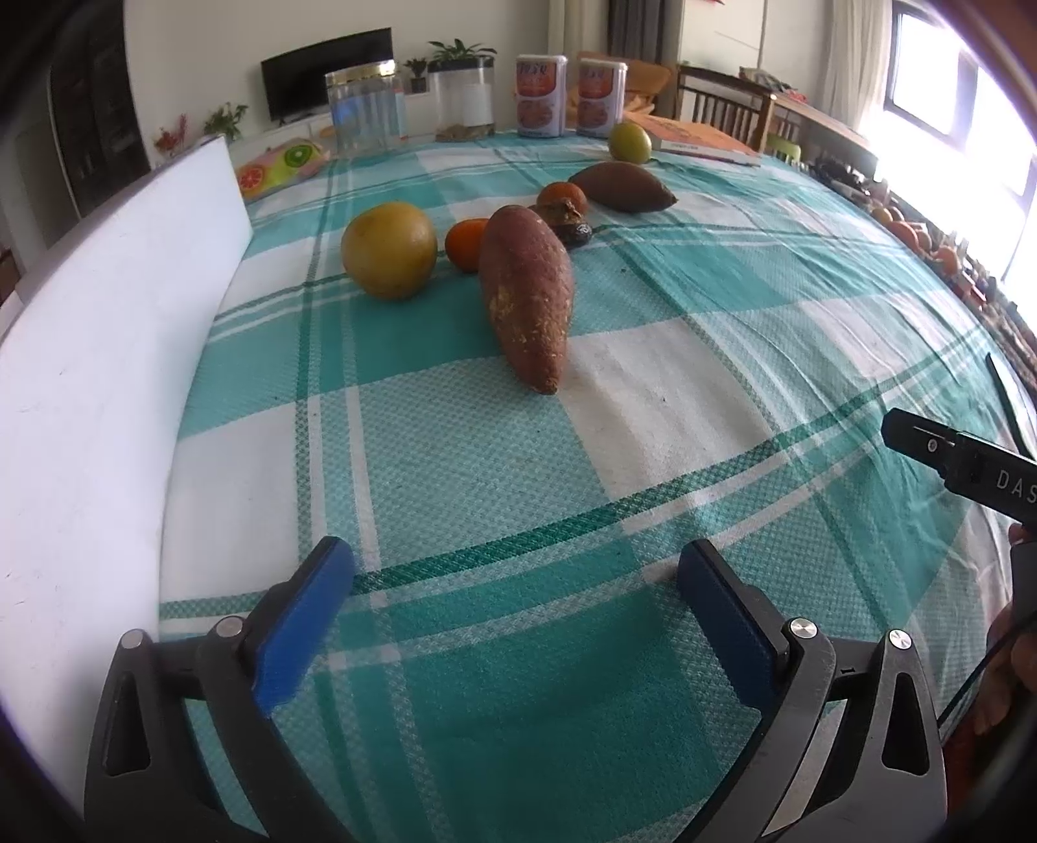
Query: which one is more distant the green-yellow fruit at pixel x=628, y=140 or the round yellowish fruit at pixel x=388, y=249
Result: The green-yellow fruit, I'd say.
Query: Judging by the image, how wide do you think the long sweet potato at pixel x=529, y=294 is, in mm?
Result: About 36mm, judging by the image.
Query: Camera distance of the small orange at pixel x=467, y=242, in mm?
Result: Somewhere near 187mm.
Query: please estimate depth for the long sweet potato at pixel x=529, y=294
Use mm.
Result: I'd estimate 144mm.
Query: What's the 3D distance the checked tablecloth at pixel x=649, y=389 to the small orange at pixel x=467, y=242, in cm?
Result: That's roughly 11.6cm.
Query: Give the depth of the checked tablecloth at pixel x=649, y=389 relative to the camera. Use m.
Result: About 0.151m.
